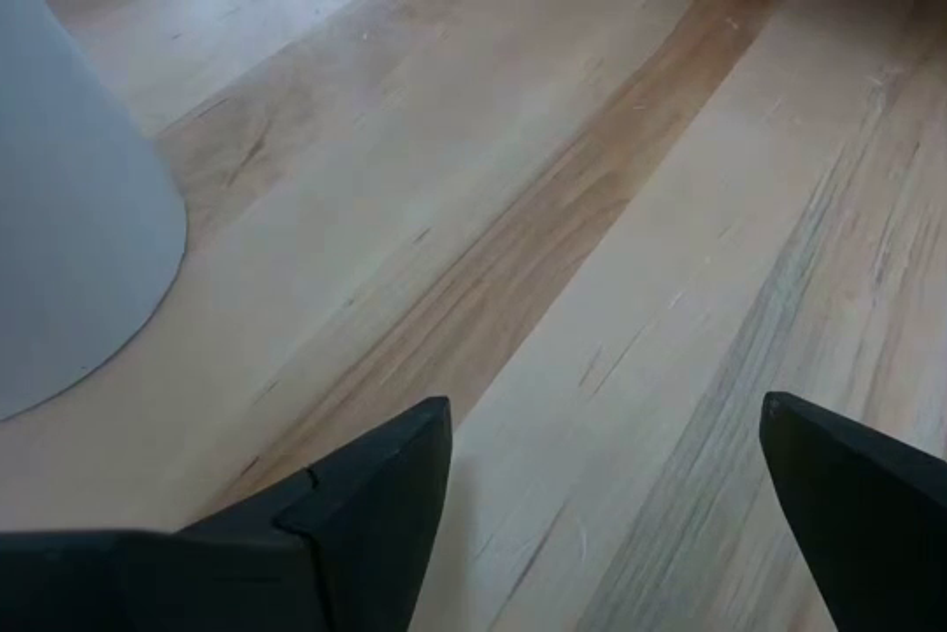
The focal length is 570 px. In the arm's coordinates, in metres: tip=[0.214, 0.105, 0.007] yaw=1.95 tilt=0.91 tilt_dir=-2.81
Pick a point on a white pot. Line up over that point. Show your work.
White pot: pixel (86, 216)
Going straight down, the gripper lands at: (596, 450)
Error right in the picture ≈ -0.105 m
Error up in the picture ≈ 0.036 m
Picture right, in the arm's axes = (cos(yaw), sin(yaw)) = (cos(1.95), sin(1.95)) = (-0.370, 0.929)
Picture up, in the arm's axes = (-sin(yaw), cos(yaw)) = (-0.929, -0.370)
Move = error right · picture right + error up · picture up = -0.105 · (-0.370, 0.929) + 0.036 · (-0.929, -0.370) = (0.005, -0.111) m
Target = tip + move = (0.214, 0.105) + (0.005, -0.111) = (0.219, -0.006) m
Distance to move = √(0.005² + (-0.111)²) = 0.111 m
Lined up already (within 0.02 m)? 0.111 ≥ 0.02, so no
